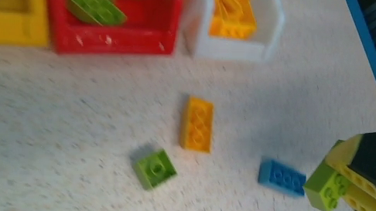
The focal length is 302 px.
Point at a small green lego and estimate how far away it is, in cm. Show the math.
Pixel: (155, 169)
Edge pixels: (146, 155), (162, 182)
Span in pixels = √((162 − 146)² + (182 − 155)²) = 31 px
True span ≈ 3.3 cm
Distance from the camera = focal length × true span ÷ span in pixels = 302 × 3.3 ÷ 31 = 32.1 cm
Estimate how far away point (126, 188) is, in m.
0.303
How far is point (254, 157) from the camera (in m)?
0.404
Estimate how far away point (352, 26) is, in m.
0.653
